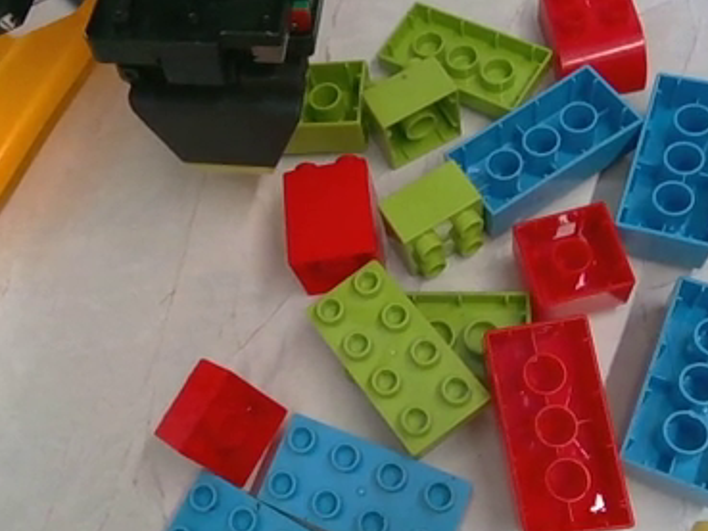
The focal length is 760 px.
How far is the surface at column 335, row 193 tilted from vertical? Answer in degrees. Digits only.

90

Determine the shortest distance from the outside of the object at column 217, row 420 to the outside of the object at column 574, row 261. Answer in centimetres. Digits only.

9

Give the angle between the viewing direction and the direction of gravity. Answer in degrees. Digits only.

26

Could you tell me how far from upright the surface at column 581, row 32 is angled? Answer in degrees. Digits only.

82

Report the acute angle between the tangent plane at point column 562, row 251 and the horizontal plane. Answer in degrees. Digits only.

5

